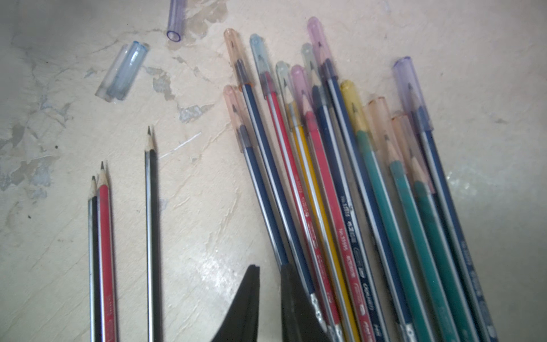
Relative to the camera, is the point at (313, 203) farther off than the point at (84, 217)? (Y/N)
Answer:
N
Range to the point at (196, 182)?
Answer:
Maybe 138 mm.
Could you estimate how far the point at (348, 109) is from the camera?
Answer:
126 mm.
Tell me how far into the scene the point at (389, 221) sits, measured from the camera.
Answer:
Maybe 110 mm.
In this picture, how far from the camera is the point at (195, 191)?
Answer:
About 137 mm from the camera.
How distant is the point at (72, 47) from the point at (389, 221)?
Answer:
Roughly 296 mm.
